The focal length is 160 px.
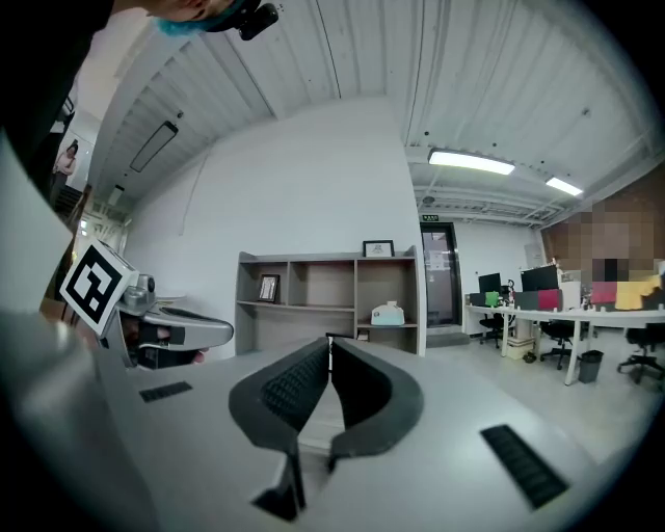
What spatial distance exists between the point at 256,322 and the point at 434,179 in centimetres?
272.0

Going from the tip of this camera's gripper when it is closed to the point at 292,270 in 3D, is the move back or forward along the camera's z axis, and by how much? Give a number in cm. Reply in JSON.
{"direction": "forward", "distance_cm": 63.2}

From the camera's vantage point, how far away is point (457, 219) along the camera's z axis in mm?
3093

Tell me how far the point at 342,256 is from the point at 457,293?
3.467 m

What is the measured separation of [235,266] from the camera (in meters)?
0.938

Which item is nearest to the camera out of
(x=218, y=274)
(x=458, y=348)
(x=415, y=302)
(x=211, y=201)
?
(x=415, y=302)

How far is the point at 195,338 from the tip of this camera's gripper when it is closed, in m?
0.137

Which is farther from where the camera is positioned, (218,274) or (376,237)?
(218,274)

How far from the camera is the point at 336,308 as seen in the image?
642 millimetres

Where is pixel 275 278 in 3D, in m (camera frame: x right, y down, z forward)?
(-0.316, 0.087, 0.838)

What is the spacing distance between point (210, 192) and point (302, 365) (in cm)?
171.3

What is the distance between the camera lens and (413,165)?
6.193 ft

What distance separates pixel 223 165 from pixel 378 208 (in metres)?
1.514

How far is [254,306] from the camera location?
850 mm

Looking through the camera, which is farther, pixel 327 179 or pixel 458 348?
pixel 458 348

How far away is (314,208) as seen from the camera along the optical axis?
0.887 metres

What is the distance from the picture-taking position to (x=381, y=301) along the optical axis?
28.36 inches

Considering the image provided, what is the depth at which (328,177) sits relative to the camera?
910mm

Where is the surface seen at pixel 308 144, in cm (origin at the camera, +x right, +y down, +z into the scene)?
(-18.7, -89.0, 100.8)

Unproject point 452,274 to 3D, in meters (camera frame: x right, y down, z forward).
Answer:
(2.645, 0.255, 2.982)

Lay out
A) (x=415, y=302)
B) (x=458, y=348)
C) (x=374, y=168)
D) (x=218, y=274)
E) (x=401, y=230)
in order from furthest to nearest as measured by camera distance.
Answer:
(x=458, y=348) > (x=218, y=274) > (x=374, y=168) > (x=401, y=230) > (x=415, y=302)

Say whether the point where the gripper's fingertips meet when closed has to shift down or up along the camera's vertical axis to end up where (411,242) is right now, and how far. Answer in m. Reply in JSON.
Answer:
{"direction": "up", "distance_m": 0.158}

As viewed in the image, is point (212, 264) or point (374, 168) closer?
point (374, 168)

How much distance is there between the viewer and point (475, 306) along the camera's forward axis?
2423mm

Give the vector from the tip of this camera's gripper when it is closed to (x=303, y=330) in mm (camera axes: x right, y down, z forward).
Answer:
(-143, 297, 662)

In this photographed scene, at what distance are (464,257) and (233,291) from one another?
13.628 feet

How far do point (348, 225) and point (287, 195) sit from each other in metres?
0.463
